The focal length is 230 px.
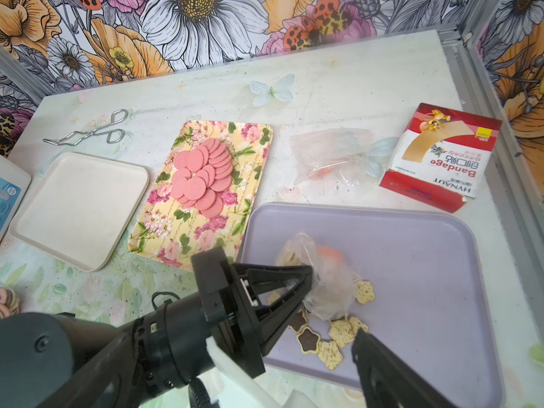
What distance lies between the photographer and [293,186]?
41.0cm

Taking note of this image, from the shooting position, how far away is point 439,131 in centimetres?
37.5

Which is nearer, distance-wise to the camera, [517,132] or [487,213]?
[487,213]

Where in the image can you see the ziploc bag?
(331, 282)

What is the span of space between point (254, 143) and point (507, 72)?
0.470 metres

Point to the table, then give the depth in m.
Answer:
[331, 88], 0.502 m

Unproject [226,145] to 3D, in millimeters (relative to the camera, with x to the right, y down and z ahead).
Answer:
(-97, -111, 464)

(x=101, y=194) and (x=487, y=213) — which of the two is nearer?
(x=487, y=213)

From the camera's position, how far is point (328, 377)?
28.6cm

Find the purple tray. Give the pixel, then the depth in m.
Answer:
(419, 254), 0.339 m

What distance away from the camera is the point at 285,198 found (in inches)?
15.79

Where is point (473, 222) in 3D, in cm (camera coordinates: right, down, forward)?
(27.8, 2.5, 35.5)

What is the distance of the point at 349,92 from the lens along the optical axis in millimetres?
490

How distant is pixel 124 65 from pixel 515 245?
3.003 ft

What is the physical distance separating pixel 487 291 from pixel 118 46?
2.935 ft

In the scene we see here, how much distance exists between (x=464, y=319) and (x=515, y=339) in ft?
0.161

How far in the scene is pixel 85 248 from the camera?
15.87 inches

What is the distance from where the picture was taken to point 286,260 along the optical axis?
0.240 meters

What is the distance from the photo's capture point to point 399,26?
0.561 metres

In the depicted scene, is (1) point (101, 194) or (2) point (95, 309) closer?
(2) point (95, 309)
